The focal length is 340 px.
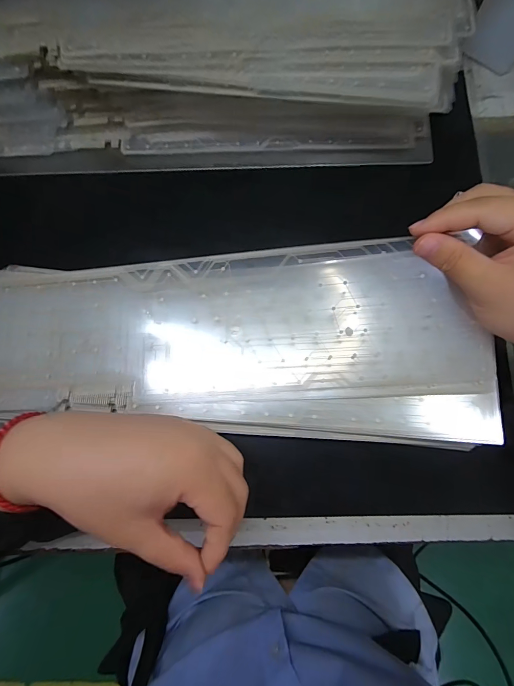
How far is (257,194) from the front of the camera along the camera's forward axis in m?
0.606

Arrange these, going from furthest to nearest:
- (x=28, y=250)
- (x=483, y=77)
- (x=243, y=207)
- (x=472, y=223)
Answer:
(x=243, y=207) → (x=28, y=250) → (x=483, y=77) → (x=472, y=223)

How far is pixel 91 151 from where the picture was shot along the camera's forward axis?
0.347m

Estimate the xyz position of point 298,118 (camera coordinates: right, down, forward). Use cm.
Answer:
(3.9, -20.2, 31.2)

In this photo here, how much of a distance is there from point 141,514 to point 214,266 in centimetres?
17.9

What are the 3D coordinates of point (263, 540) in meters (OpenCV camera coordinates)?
(0.006, 0.159, 0.260)

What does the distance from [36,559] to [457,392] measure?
1.348 meters

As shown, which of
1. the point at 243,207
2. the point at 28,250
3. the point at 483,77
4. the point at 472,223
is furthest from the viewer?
the point at 243,207

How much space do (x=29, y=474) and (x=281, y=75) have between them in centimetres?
31.5

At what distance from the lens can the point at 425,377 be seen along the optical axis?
25.8 cm

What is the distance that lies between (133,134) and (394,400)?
0.344 meters

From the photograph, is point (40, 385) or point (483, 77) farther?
point (483, 77)

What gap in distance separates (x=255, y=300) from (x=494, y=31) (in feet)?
1.062

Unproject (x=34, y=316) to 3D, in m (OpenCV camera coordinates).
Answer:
(-0.185, -0.021, 0.293)

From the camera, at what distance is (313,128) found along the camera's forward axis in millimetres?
316

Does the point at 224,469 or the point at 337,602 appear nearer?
the point at 224,469

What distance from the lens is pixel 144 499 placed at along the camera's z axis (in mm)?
174

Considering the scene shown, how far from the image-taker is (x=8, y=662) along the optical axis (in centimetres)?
100.5

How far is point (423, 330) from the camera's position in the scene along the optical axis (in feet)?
0.843

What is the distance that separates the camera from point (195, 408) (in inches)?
10.42

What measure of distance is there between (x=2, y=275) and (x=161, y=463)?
24.1cm

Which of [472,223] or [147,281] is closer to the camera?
[472,223]

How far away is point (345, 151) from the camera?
32.8 centimetres
